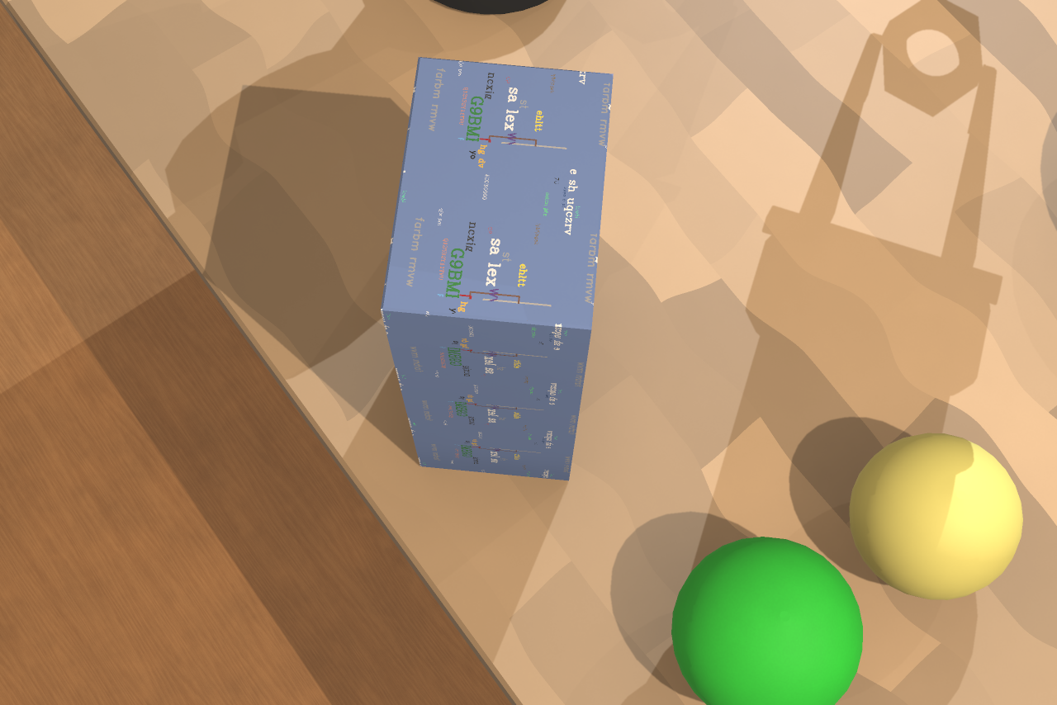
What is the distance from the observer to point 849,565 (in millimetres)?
542

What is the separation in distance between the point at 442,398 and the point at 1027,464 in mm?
269

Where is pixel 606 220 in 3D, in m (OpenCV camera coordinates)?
(0.037, -0.062, 0.599)

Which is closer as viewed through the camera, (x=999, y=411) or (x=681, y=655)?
(x=681, y=655)

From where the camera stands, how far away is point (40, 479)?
1.189m

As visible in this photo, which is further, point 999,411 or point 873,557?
point 999,411

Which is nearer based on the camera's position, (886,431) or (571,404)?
(571,404)

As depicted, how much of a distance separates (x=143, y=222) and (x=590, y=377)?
837 millimetres

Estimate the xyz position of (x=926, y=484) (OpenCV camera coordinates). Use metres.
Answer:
(0.152, 0.051, 0.489)

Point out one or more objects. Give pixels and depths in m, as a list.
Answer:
- box (497, 262): 0.396 m

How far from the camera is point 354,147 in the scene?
2.007ft

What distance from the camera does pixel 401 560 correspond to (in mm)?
1165

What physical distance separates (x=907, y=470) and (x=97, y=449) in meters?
0.896

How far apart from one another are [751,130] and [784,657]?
269mm

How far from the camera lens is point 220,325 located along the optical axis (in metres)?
1.245

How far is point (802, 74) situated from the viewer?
0.628m

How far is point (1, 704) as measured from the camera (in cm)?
111.7

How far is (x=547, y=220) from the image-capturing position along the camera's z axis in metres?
0.401
